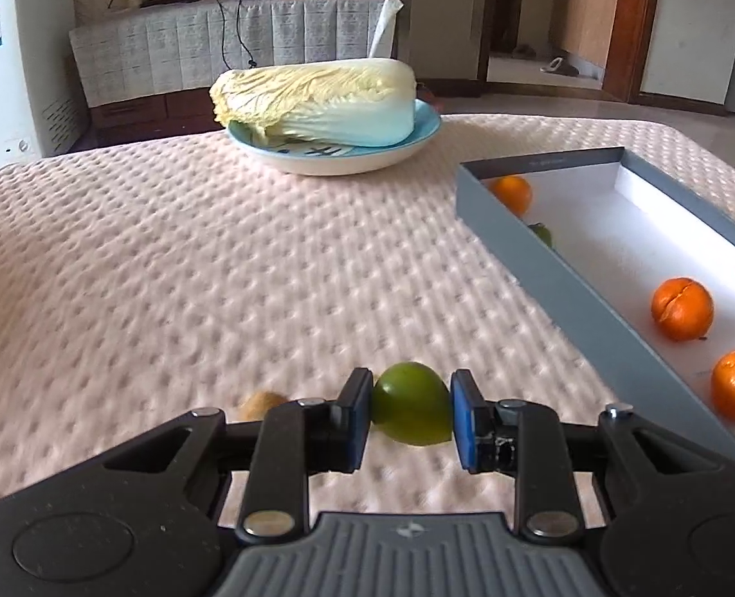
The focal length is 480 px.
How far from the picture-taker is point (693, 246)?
1.033 ft

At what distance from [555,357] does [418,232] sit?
0.138m

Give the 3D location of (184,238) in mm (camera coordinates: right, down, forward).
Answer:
(-134, -42, 331)

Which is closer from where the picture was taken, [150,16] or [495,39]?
[150,16]

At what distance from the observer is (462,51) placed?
1959 millimetres

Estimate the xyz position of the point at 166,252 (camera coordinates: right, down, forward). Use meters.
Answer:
(-0.142, -0.030, 0.317)

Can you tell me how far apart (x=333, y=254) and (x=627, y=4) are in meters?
2.694

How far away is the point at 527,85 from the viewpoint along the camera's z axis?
229.7 cm

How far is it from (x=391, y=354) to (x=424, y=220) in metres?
0.137

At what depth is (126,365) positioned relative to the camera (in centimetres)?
23.6

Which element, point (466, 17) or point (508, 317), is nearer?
point (508, 317)

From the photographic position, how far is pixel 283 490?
0.072 m

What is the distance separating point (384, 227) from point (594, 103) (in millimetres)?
2456

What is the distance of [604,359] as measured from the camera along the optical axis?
0.223 m

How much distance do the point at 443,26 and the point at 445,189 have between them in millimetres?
1868

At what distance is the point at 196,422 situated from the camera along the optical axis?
9.6 centimetres

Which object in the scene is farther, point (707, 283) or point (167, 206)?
point (167, 206)

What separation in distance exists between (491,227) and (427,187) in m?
0.102

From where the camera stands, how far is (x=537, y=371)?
23.8cm

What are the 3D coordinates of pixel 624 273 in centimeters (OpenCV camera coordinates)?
(17.4, -1.5, 29.4)

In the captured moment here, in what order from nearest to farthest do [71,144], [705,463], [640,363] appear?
[705,463], [640,363], [71,144]

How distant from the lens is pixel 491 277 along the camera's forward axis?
0.296 m

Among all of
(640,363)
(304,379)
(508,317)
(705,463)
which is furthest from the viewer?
(508,317)
